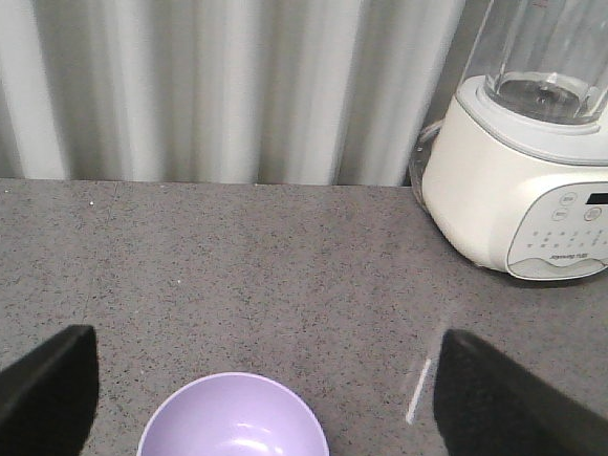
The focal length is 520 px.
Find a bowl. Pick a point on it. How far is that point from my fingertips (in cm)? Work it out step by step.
Where the fingertips would meet: pixel (272, 366), depth ≈ 12.0 cm
Bowl: pixel (233, 442), depth ≈ 41.4 cm
Ahead = object depth − fingertip depth = 41.4 − 12.0 = 29.4 cm
Right of the fingertips ≈ -3.1 cm
Down from the fingertips ≈ 13.3 cm
Distance = √(ahead² + right² + down²) = √(29.4² + (-3.1)² + 13.3²) = 32.4 cm
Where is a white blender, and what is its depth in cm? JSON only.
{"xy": [530, 158], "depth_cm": 51.5}
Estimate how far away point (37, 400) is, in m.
0.090
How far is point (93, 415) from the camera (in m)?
0.117
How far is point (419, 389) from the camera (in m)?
0.492
